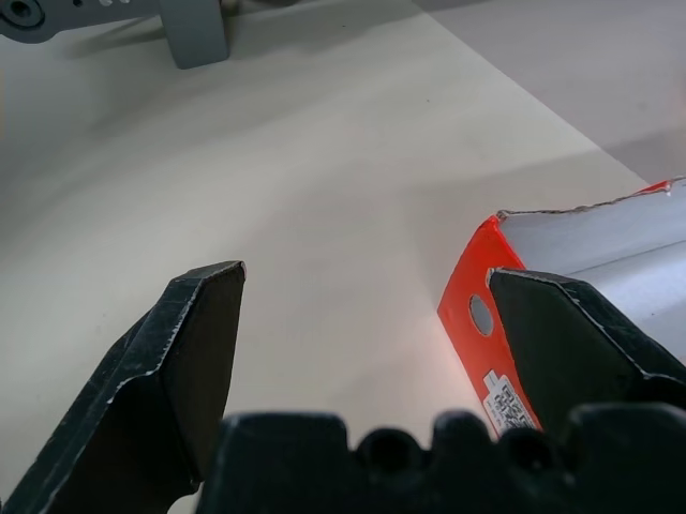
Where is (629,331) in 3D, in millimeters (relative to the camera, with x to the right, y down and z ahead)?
(46, 12, 67)

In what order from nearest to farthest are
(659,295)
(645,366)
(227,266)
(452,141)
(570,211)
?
(645,366), (227,266), (570,211), (659,295), (452,141)

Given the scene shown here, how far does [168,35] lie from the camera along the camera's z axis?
11.29 inches

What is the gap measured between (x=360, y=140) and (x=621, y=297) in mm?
173

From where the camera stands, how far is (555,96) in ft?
1.061

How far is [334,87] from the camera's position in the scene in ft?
1.014

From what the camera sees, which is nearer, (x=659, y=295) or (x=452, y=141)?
(x=659, y=295)

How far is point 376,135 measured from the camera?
28.2cm

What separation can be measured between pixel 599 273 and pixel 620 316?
6.47 inches

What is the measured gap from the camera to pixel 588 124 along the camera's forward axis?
307 millimetres

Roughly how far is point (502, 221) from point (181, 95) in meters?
0.243

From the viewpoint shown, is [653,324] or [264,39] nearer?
[653,324]

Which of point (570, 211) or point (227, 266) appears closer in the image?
point (227, 266)

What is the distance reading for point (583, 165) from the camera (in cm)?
28.2

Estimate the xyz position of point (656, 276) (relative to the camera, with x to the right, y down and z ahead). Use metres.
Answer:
(0.162, 0.010, 0.214)

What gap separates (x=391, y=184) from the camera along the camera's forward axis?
0.257m

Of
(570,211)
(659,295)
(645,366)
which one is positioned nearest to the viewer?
(645,366)

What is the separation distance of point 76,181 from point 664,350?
0.277 metres

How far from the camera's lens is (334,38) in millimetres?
344

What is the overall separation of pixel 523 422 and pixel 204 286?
12.2 centimetres

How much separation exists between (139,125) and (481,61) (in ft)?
0.871

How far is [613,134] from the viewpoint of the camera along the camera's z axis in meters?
0.303

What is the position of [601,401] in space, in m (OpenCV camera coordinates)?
(0.042, 0.023, 0.066)
